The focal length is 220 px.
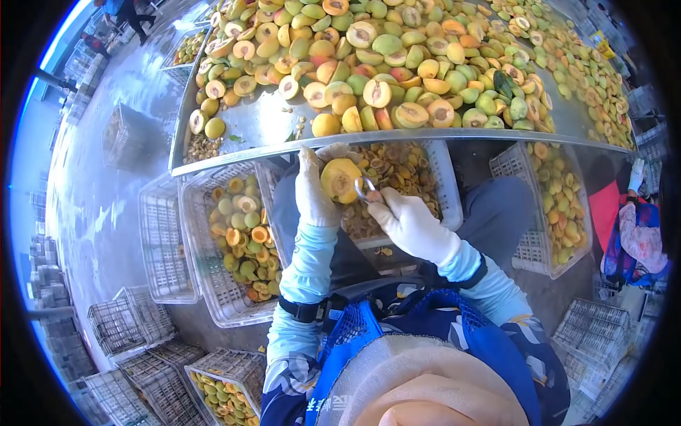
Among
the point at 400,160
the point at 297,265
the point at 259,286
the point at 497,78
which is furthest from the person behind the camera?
the point at 259,286

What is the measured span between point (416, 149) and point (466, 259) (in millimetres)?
505

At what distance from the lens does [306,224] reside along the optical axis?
0.969ft

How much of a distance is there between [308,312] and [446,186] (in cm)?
49.3

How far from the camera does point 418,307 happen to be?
12.46 inches

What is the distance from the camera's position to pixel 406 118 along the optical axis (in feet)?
1.20

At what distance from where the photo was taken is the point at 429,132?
0.39 m

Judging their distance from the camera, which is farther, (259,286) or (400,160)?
(259,286)

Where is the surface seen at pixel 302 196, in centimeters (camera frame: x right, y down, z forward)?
(-5.5, -1.0, 28.5)

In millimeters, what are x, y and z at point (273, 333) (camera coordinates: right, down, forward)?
(-115, 210, 299)

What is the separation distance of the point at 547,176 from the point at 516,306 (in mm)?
586

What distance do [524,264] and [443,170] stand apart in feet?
1.76

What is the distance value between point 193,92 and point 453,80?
0.72 metres

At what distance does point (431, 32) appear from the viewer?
39.0 centimetres

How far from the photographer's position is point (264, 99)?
19.23 inches

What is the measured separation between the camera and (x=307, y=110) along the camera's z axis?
464mm

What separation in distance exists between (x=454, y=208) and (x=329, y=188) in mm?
409

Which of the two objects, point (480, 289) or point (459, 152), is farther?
point (459, 152)

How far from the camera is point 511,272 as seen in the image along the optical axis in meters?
0.68

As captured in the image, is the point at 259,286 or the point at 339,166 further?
the point at 259,286

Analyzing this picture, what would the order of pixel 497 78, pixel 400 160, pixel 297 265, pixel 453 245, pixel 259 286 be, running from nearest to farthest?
pixel 453 245
pixel 297 265
pixel 497 78
pixel 400 160
pixel 259 286

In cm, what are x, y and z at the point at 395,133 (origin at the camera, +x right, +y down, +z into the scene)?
(10.0, -13.7, 39.9)

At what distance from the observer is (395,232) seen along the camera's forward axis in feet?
0.90
